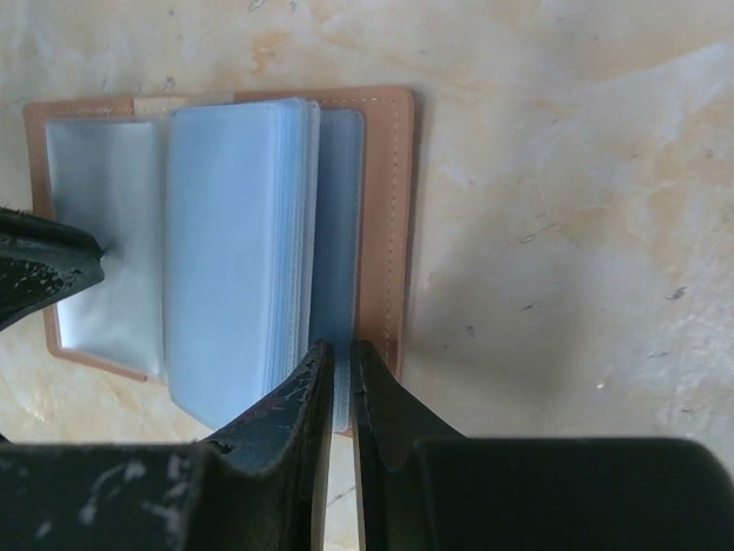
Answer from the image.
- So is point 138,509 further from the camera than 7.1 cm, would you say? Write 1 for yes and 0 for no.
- 0
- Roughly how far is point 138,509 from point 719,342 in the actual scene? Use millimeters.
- I'd say 130 mm.
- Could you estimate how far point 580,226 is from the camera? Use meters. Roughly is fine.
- Its depth is about 0.13 m.
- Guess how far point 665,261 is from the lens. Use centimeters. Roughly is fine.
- It's 12 cm away.
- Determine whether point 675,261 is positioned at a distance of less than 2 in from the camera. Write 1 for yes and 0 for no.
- 0
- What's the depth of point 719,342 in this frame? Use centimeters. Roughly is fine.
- Estimated at 12 cm.
